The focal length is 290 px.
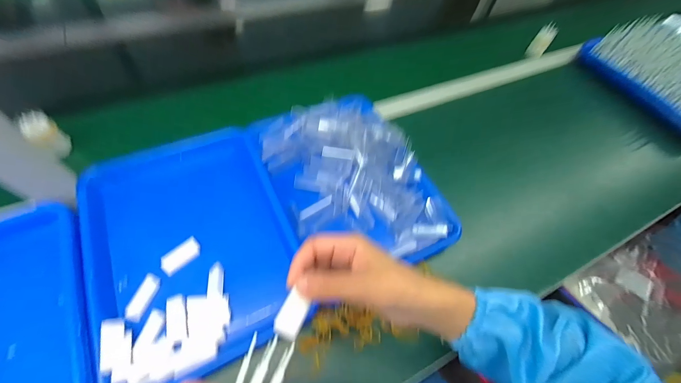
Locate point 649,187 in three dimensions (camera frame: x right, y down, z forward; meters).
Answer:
(0.749, -0.009, 0.692)

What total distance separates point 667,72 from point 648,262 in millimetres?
700

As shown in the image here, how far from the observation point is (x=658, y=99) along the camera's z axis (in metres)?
0.657

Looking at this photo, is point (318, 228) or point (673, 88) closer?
point (318, 228)

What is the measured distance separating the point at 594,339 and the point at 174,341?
1.404 ft

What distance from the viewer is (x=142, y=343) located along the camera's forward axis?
33.0 centimetres

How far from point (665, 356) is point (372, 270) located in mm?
1321

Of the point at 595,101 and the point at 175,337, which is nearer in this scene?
the point at 175,337

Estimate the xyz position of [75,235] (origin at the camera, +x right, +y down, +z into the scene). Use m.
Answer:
(-0.339, 0.056, 0.366)

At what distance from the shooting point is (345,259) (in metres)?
0.263

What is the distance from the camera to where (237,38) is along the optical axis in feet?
3.785

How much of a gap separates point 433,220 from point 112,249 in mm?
465

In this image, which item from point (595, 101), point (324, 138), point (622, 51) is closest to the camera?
point (324, 138)

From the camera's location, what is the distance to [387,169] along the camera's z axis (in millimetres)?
454

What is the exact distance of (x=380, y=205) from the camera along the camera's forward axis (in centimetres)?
45.2

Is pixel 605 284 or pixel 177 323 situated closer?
pixel 177 323

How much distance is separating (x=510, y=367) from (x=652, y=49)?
3.129 feet

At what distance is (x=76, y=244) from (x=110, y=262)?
0.044 metres

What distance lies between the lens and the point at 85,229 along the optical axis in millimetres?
378

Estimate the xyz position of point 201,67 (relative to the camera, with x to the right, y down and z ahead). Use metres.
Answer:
(-0.546, -0.488, 1.122)

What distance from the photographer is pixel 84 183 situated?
1.356 ft

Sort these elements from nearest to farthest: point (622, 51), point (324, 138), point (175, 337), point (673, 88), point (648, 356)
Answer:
point (175, 337), point (324, 138), point (673, 88), point (622, 51), point (648, 356)

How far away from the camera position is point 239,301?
38.2 centimetres
